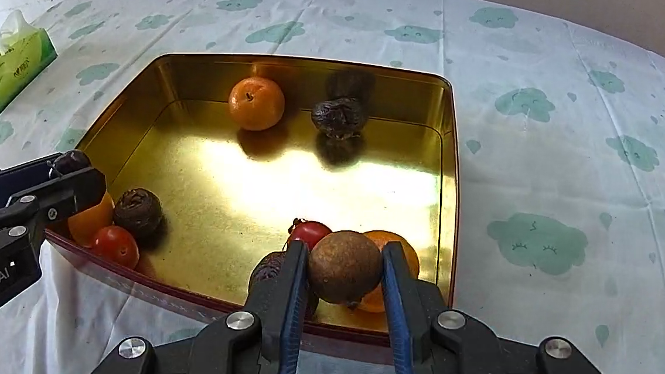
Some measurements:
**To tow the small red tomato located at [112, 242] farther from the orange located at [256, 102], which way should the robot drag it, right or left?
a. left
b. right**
a

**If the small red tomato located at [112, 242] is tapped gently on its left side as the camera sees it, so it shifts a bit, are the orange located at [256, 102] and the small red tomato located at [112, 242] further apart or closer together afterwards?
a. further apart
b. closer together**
b

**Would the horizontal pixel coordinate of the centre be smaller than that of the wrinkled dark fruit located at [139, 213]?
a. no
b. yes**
a

